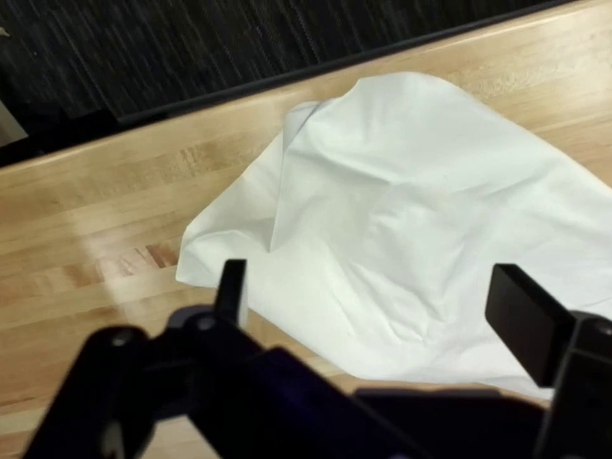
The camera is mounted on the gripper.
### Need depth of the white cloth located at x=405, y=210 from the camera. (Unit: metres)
The depth is 0.293 m.

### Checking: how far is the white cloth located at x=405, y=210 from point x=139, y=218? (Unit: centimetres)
Around 26.3 cm, point to point.

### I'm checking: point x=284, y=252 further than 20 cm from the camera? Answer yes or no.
Yes

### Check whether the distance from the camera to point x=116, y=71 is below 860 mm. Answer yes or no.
No

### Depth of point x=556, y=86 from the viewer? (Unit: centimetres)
It's 38.2 cm away.

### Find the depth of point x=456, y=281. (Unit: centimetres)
Close to 32.2 cm.

